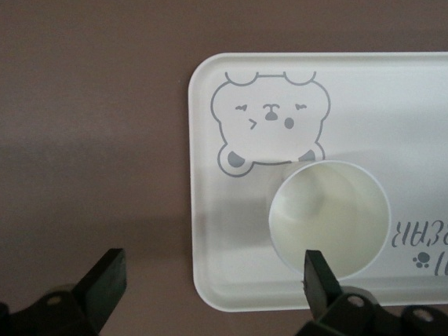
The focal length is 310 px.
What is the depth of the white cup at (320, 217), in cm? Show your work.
Real size ≈ 9.6 cm
Edges: (270, 212), (389, 225)
Apparent size = √((389 - 270)² + (225 - 212)²) = 120 px
Distance = focal length × real size / apparent size = 310 × 9.6 / 120 = 24.8 cm
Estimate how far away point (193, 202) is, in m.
0.26
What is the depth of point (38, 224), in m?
0.27
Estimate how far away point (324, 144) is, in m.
0.27
